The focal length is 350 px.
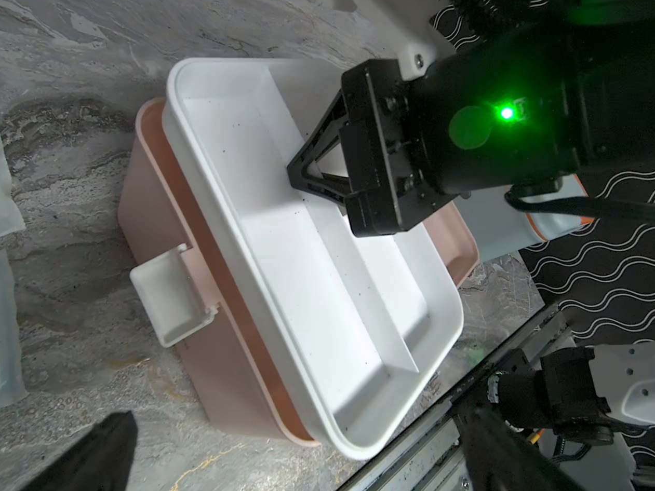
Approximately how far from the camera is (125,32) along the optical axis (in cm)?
35.8

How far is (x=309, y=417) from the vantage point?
0.572ft

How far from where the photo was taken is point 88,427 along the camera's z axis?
0.770 ft

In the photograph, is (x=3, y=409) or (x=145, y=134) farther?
(x=3, y=409)

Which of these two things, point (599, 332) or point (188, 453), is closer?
point (188, 453)

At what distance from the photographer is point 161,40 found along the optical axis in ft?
1.252

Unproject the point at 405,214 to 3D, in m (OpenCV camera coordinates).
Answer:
(0.033, -0.013, 0.153)

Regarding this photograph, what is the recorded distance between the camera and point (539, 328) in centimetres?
63.9

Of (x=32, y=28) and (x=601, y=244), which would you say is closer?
(x=32, y=28)

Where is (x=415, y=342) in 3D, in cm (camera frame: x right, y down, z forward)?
(6.0, 6.4, 25.1)

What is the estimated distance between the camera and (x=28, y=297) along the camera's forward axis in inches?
9.41

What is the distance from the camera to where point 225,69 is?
0.199m

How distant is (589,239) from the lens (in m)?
0.653

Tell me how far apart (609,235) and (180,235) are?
0.713 metres

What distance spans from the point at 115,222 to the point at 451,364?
0.425 metres

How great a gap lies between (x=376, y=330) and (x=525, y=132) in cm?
14.4

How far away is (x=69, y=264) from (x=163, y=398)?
123mm

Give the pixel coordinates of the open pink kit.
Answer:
(179,245)
